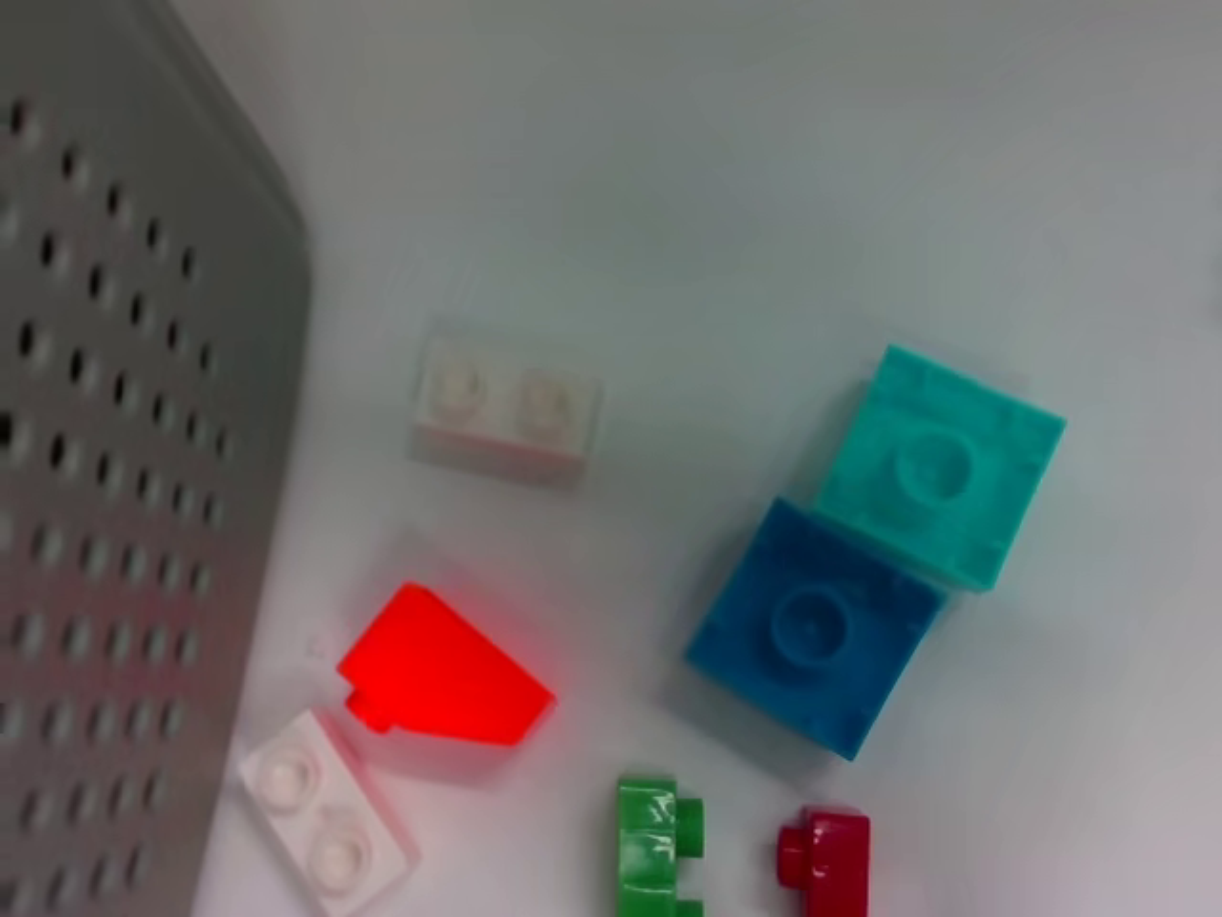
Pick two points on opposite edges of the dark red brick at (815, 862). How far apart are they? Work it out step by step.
True size ≈ 1.5 cm
Endpoints: (776, 862), (869, 862)
Apparent size = 869 − 776 = 93 px
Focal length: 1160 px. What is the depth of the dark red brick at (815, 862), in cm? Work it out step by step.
Depth = focal length × true size ÷ apparent size = 1160 × 1.5 ÷ 93 = 18.7 cm
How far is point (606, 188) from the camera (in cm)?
22.1
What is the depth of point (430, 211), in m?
0.22
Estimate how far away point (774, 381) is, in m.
0.21
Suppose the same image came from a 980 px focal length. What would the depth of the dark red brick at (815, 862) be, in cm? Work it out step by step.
Depth = focal length × true size ÷ apparent size = 980 × 1.5 ÷ 93 = 15.8 cm
